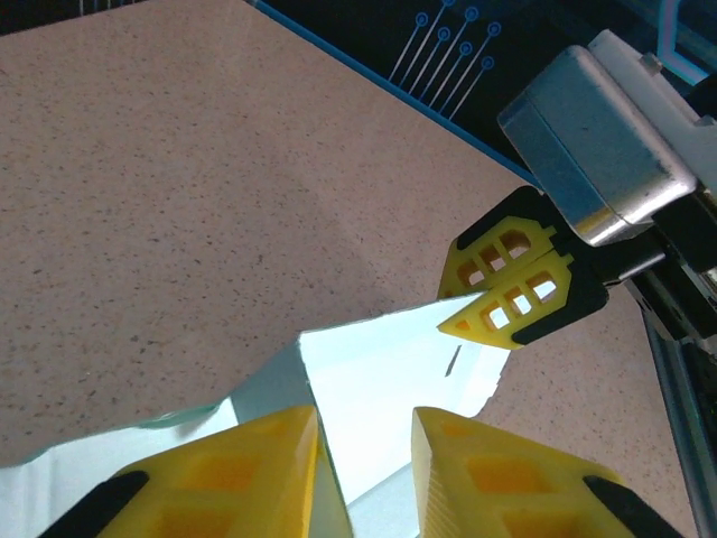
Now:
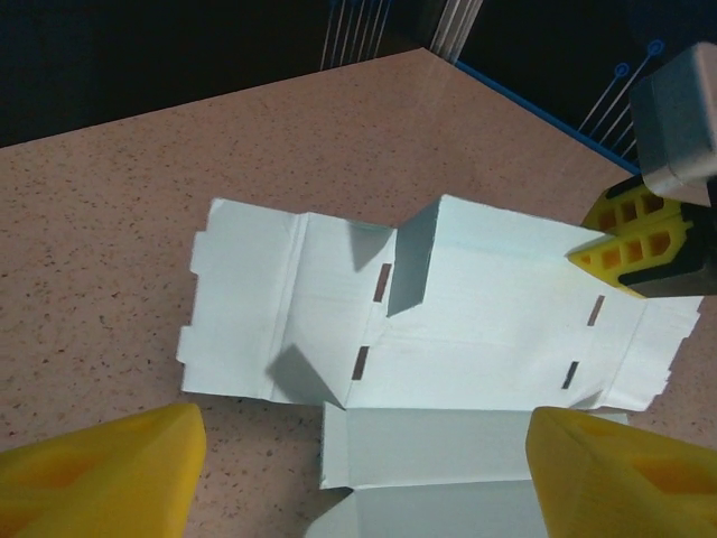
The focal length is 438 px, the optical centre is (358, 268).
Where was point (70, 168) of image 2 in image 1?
out of view
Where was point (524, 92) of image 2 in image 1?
[333, 38]
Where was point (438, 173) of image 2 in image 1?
[251, 146]
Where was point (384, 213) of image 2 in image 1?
[193, 210]
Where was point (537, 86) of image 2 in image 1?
[345, 33]
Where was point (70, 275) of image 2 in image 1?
out of view
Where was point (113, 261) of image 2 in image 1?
out of view
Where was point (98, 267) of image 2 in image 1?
out of view
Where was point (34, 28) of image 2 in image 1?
out of view
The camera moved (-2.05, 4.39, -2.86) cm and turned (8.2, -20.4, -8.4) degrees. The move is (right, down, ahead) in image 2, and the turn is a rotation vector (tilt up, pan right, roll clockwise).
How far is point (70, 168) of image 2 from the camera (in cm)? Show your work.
In image 1: out of view, so can't triangulate
Estimated depth ≈ 32.6 cm
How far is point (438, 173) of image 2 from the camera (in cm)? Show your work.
In image 1: (251, 146)
Lens distortion: small
Corrected for the turn = (251, 146) rotated by (-8.2, 20.4, 8.4) degrees = (423, 211)
Disparity in y = 211 − 173 = 38 px
Pixels from centre = 211 − 268 = -57 px
Depth = (focal length × move down − pixels from centre × move ahead) ÷ disparity = (438 × 4.39 − (-57) × (-2.86)) ÷ 38 = (1922.82 − 163.02) ÷ 38 = 1759.8 ÷ 38 = 46.3 cm
